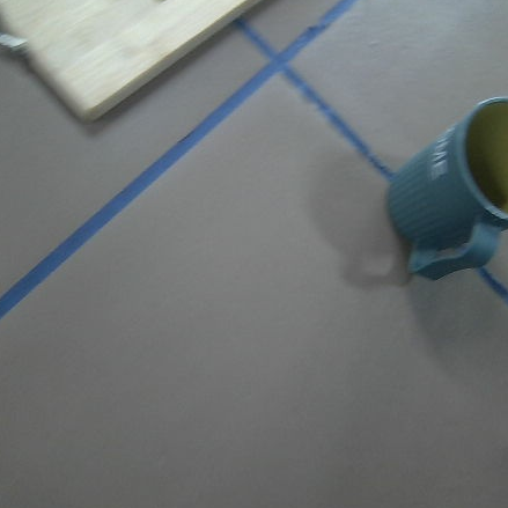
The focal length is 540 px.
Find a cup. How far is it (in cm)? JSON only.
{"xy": [494, 175], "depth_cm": 40.4}
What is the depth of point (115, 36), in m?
0.372
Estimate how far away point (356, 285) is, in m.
0.392
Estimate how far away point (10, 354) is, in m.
0.321
